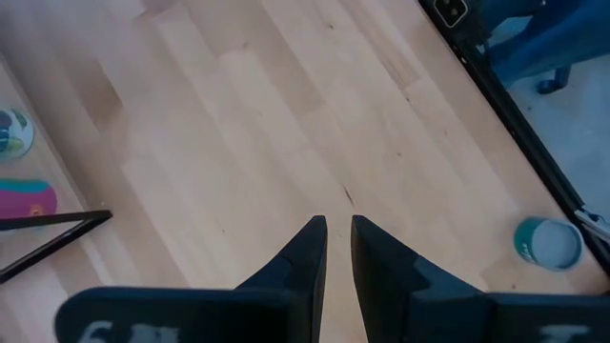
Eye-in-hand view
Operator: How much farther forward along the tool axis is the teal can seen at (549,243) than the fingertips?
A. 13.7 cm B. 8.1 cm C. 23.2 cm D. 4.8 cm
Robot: C
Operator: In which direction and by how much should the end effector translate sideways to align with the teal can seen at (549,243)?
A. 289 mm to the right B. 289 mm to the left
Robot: A
